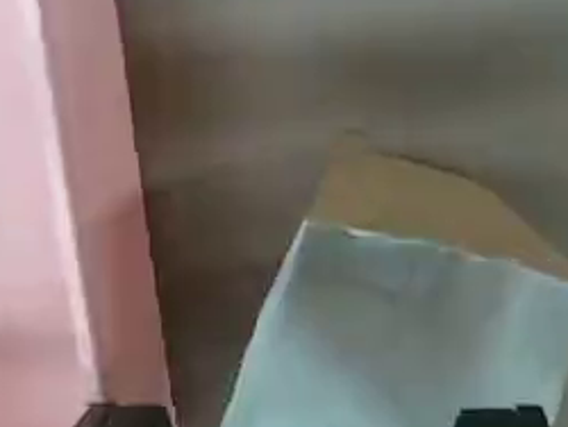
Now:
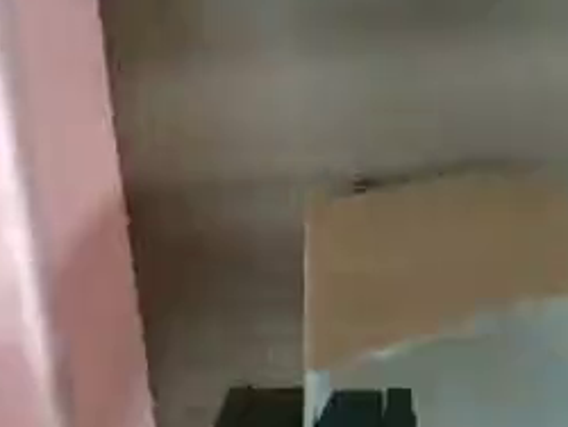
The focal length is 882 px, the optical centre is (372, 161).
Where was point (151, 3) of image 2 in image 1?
[164, 8]
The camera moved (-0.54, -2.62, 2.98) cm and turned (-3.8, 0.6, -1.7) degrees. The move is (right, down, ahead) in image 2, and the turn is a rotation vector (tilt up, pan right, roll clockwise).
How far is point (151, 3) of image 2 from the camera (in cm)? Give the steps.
In image 1: (164, 8)
Lens distortion: small
With the camera's turn undone = (164, 8) rotated by (3.8, -0.6, 1.7) degrees = (157, -60)
Parallax in y = -60 - 3 = -63 px
Pixels from centre = -60 - 161 = -221 px
Depth = (focal length * move down - pixels from centre * move ahead) / parallax = (882 * (-2.62) - (-221) * 2.98) / (-63) = (-2310.84 - (-658.58)) / (-63) = -1652.26 / (-63) = 26.2 cm
